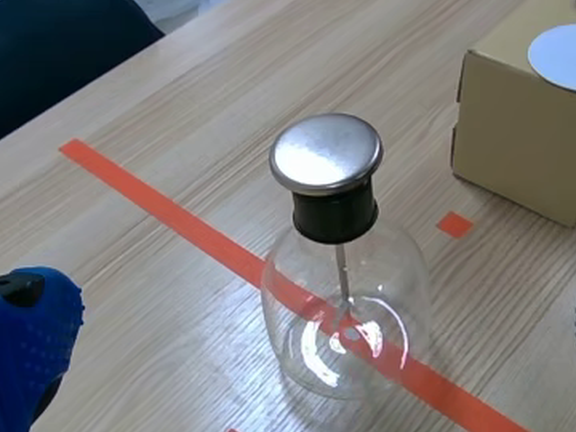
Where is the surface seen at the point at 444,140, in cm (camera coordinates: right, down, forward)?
(12.4, -6.0, 50.7)

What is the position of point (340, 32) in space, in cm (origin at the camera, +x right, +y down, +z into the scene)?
(5.1, -18.0, 63.6)

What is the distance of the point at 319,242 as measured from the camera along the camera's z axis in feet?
0.972

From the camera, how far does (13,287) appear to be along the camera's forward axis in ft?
0.302

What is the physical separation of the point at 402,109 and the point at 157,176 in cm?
21.2

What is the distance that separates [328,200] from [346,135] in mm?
31

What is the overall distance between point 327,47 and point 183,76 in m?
0.142

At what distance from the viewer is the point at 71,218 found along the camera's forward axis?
0.497 meters

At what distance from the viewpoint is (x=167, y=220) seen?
48.0cm

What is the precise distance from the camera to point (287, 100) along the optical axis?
1.869 feet

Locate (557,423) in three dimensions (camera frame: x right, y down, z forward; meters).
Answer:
(0.147, 0.113, 0.333)

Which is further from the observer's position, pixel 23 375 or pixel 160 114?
pixel 160 114

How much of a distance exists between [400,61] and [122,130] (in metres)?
0.261

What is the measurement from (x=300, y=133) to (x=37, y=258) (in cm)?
27.7

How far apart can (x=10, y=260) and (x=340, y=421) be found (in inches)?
11.22

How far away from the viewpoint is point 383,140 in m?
0.514

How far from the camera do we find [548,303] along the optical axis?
389mm

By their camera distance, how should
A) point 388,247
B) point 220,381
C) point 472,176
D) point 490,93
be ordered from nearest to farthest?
point 388,247 < point 220,381 < point 490,93 < point 472,176

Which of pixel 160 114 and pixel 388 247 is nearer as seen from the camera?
pixel 388 247

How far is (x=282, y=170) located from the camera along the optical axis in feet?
0.901

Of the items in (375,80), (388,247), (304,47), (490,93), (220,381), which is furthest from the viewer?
(304,47)

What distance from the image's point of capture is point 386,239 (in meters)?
0.310

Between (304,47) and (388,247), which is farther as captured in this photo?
(304,47)
